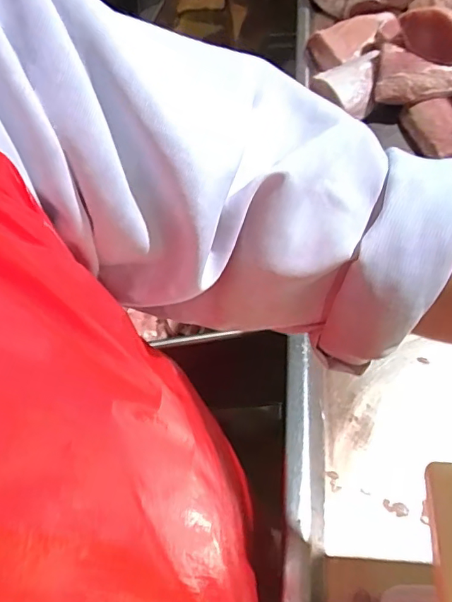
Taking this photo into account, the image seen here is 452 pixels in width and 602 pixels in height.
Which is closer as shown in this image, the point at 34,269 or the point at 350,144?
the point at 34,269

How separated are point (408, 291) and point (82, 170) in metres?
0.162

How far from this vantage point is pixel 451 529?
13.60 inches

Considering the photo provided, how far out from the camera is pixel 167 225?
248 mm

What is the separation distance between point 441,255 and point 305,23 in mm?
1144

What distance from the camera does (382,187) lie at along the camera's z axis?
0.257m

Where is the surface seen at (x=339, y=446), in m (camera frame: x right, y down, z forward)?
(0.127, 0.162, 0.572)

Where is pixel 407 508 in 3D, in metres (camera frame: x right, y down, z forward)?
(0.187, 0.213, 0.528)

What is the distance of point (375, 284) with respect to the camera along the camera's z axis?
0.824ft

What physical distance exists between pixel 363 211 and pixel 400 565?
1.288ft

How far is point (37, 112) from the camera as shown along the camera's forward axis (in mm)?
191

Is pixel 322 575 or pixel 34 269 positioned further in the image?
pixel 322 575

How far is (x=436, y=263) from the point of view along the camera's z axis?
9.50 inches

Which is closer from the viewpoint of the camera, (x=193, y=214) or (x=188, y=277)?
(x=193, y=214)

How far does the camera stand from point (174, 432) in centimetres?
26.0

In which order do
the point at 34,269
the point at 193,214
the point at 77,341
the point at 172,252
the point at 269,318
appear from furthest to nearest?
the point at 269,318 > the point at 172,252 > the point at 193,214 > the point at 77,341 > the point at 34,269

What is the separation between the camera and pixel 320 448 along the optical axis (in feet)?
1.862

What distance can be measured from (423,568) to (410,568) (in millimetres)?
12

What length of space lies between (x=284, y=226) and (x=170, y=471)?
0.439 feet

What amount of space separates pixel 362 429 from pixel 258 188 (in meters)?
0.412

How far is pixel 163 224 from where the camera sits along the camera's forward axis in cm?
24.9

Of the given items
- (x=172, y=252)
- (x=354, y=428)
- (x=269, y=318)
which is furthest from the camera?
(x=354, y=428)

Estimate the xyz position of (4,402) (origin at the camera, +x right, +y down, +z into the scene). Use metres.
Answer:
(-0.074, 0.034, 0.174)
